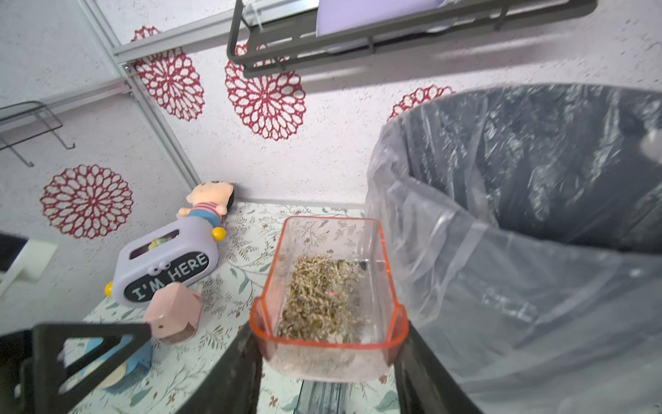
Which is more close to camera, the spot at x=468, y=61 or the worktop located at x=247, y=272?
The spot at x=468, y=61, by the look of it.
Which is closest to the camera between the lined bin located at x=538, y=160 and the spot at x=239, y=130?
I'd say the lined bin located at x=538, y=160.
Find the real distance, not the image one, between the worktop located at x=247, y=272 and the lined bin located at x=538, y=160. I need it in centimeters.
It comes to 52.4cm.
